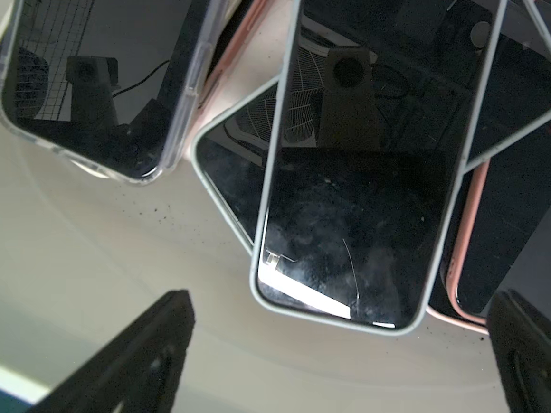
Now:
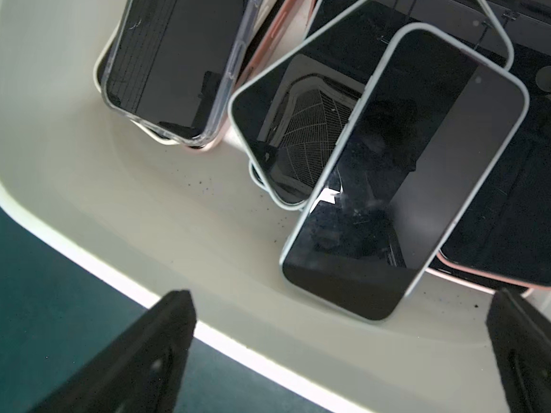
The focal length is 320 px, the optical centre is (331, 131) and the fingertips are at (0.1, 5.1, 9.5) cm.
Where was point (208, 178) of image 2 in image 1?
[166, 204]
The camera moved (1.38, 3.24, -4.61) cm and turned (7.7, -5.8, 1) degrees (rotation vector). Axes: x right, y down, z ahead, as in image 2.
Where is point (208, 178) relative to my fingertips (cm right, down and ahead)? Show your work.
Match in image 1: (166, 204)
Lens distortion: small
Without the rotation = (166, 204) rotated by (-7.7, 5.8, -1) degrees = (201, 249)
Parallax in y = 249 - 178 = 71 px
Pixels from centre = 249 - 131 = 118 px
Depth = (focal length * move down - pixels from centre * move ahead) / parallax = (320 * 3.24 - 118 * (-4.61)) / 71 = (1036.8 - (-543.98)) / 71 = 1580.78 / 71 = 22.3 cm
Right of the camera: about -8.6 cm
Down from the camera: about 3.0 cm
Offset = (right, down, depth) - fingertips = (-8.6, 3.0, 22.3) - (0.1, 5.1, 9.5) = (-8.7, -2.1, 12.8) cm
Is that point where the fingertips would close? no
